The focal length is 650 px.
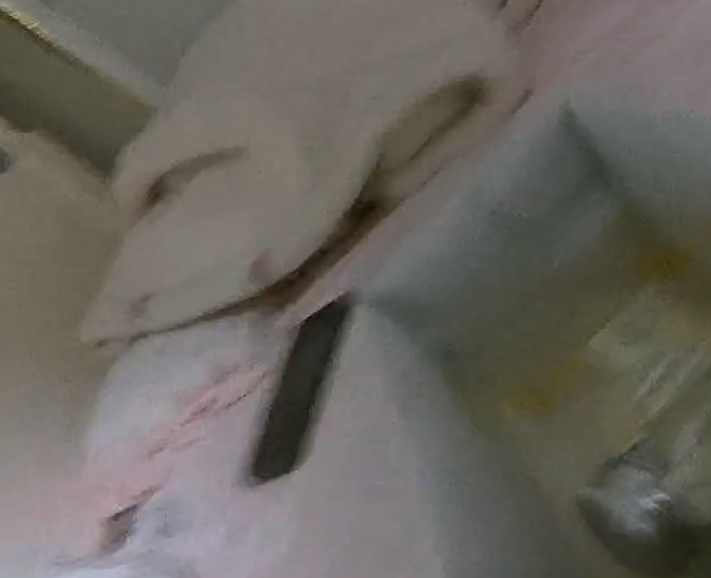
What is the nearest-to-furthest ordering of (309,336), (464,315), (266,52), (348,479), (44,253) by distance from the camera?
(464,315)
(348,479)
(309,336)
(266,52)
(44,253)

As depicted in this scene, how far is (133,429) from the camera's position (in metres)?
0.749

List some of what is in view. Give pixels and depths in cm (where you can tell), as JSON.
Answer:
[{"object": "phone", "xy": [301, 400], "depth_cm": 52.6}, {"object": "clear packet", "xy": [684, 377]}]

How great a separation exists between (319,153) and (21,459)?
59.4 cm

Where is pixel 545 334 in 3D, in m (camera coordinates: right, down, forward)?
(0.073, 0.017, 0.242)

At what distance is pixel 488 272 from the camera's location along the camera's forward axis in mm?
231

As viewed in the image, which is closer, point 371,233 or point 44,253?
point 371,233

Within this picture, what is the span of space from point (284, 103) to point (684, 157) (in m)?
0.555

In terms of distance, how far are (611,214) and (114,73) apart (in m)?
1.163

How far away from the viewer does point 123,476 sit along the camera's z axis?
770 millimetres

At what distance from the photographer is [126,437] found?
758 millimetres

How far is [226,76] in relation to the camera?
742 mm

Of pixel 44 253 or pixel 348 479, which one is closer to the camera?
pixel 348 479

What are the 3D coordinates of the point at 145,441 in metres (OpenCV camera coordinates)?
(-0.259, 0.169, 0.743)

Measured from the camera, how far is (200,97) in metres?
0.759

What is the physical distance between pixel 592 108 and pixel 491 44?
42.3cm

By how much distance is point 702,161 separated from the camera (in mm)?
166

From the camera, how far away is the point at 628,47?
0.469 m
